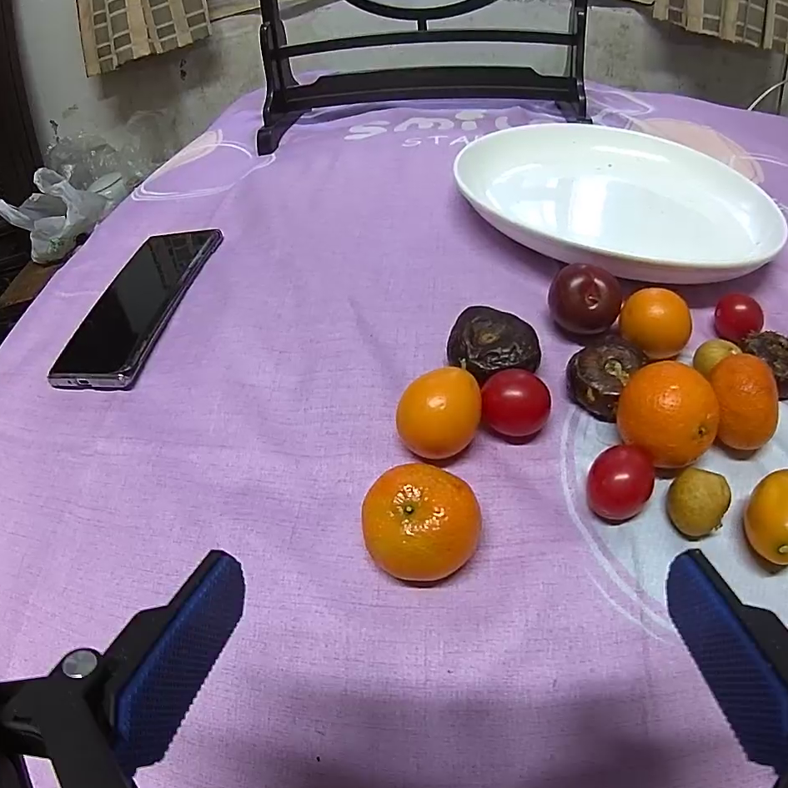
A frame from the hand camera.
Question: Given the black phone at (107, 355) and the big orange at (417, 517), return the one closer to the camera.
Answer: The big orange.

Question: Given the white oval plate at (649, 208) and the lilac cloth at (495, 758), return the one closer to the camera.
Answer: The lilac cloth.

Question: What does the big orange at (417, 517) measure across? In meters, please.
Answer: 0.042 metres.

